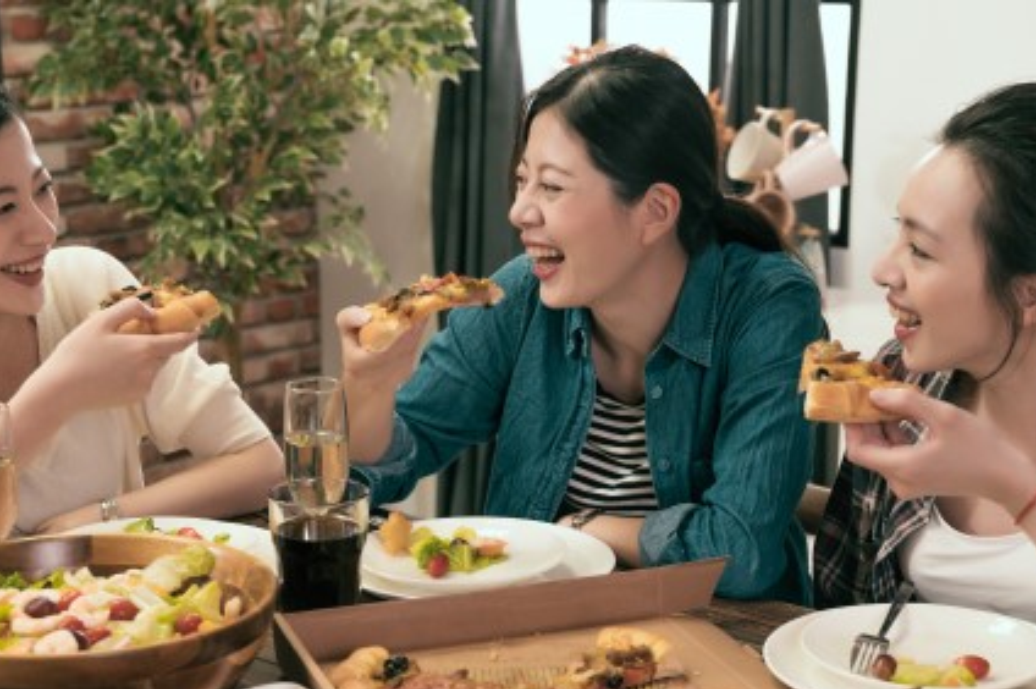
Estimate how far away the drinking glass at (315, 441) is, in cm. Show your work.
Edges: (312, 376), (318, 507)
Physical span ≈ 14.7 cm
Span in the image = sqrt((318 - 312)^2 + (507 - 376)^2) = 131 px
Focal length ≈ 1770 px
Distance from the camera = focal length * physical span / span in the image = 1770 * 14.7 / 131 = 198.6 cm
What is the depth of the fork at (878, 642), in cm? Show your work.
Edges: (903, 581), (877, 677)
Physical span ≈ 10.1 cm
Span in the image = sqrt((903 - 877)^2 + (677 - 581)^2) = 99 px
Distance from the camera = focal length * physical span / span in the image = 1770 * 10.1 / 99 = 180.6 cm
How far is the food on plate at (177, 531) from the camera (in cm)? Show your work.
Edges: (124, 525), (231, 538)
Physical span ≈ 13.2 cm
Span in the image = sqrt((231 - 124)^2 + (538 - 525)^2) = 108 px
Distance from the camera = focal length * physical span / span in the image = 1770 * 13.2 / 108 = 216.3 cm
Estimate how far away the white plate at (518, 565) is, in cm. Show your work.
Edges: (360, 577), (607, 546)
Physical span ≈ 29.8 cm
Span in the image = sqrt((607 - 360)^2 + (577 - 546)^2) = 249 px
Distance from the camera = focal length * physical span / span in the image = 1770 * 29.8 / 249 = 211.8 cm
